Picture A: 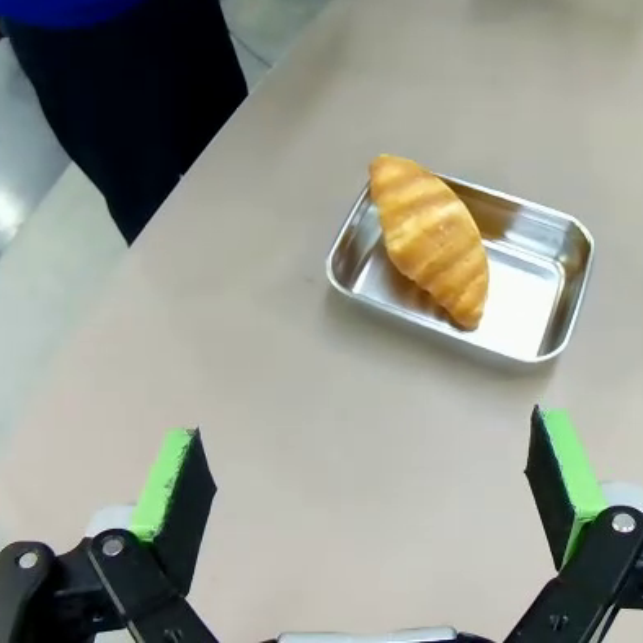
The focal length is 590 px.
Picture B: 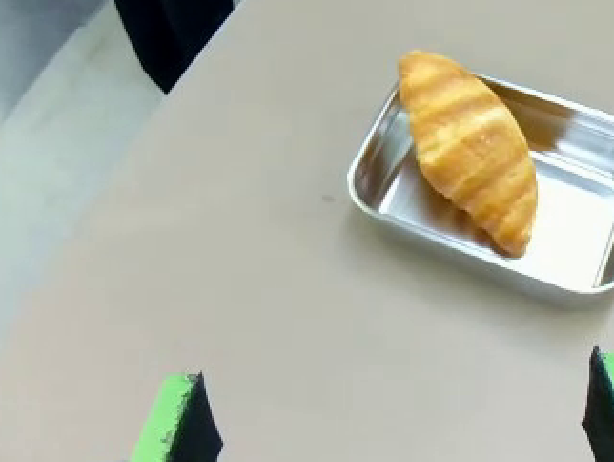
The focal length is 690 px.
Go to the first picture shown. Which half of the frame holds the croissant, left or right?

Right

